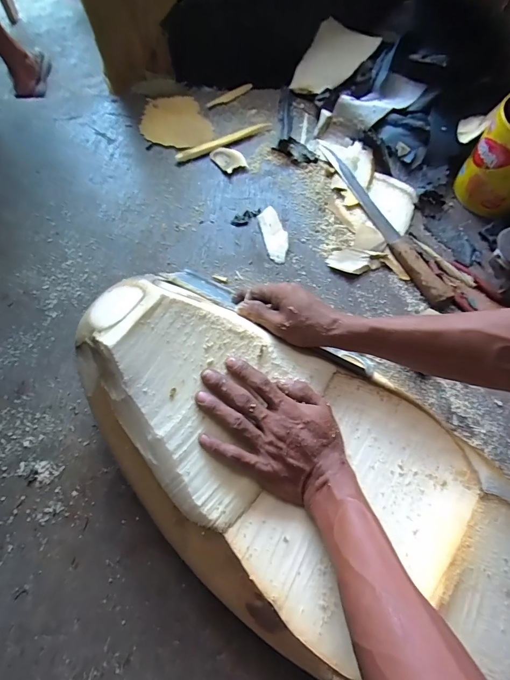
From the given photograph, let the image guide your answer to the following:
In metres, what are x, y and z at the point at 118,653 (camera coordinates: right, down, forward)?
(-0.163, 0.374, 0.415)

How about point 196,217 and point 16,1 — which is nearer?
point 196,217

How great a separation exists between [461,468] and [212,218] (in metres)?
0.580

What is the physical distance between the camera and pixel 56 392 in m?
0.540

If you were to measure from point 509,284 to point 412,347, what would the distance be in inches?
13.23

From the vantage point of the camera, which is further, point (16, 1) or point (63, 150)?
point (16, 1)

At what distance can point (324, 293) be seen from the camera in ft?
2.014

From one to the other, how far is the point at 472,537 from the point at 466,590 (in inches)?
1.89

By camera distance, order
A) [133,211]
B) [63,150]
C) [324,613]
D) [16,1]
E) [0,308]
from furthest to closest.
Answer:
[16,1]
[63,150]
[133,211]
[0,308]
[324,613]

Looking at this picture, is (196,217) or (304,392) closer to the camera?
(304,392)

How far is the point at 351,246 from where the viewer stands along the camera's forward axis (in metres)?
0.651

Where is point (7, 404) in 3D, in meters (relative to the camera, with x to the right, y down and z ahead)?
(-0.379, 0.099, 0.531)

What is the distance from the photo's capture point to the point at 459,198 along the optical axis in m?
0.705

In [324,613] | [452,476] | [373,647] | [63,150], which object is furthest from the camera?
[63,150]

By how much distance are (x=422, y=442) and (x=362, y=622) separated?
212 millimetres

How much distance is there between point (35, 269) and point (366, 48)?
3.043ft

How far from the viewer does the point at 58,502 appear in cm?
47.7

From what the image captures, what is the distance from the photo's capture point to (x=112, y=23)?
2.526 ft

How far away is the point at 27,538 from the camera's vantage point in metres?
0.458

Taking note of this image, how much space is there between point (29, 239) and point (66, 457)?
0.423 meters

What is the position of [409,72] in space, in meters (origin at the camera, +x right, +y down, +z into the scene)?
(0.345, -0.596, 0.775)

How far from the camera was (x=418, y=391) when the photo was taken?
1.770 feet

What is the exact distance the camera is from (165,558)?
0.455 metres
